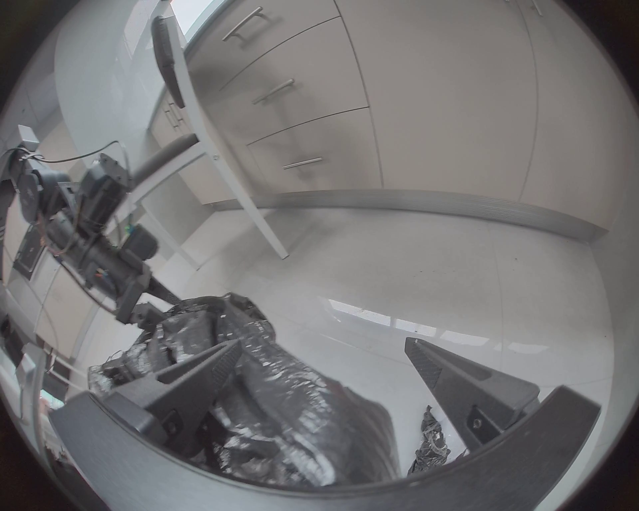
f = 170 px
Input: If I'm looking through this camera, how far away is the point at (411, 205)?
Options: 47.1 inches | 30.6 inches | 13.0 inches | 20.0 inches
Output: 20.0 inches
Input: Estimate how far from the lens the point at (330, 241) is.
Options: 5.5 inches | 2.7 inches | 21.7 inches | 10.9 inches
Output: 21.7 inches
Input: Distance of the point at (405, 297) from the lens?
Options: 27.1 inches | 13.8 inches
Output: 13.8 inches
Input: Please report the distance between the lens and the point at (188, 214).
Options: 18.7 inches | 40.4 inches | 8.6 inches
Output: 40.4 inches
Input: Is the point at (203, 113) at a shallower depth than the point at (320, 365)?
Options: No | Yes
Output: No
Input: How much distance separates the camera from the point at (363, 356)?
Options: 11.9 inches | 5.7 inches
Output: 11.9 inches
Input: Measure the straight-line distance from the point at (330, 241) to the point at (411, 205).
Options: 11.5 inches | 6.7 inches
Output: 11.5 inches
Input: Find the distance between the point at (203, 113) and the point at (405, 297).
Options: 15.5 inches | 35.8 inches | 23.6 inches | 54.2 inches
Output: 35.8 inches
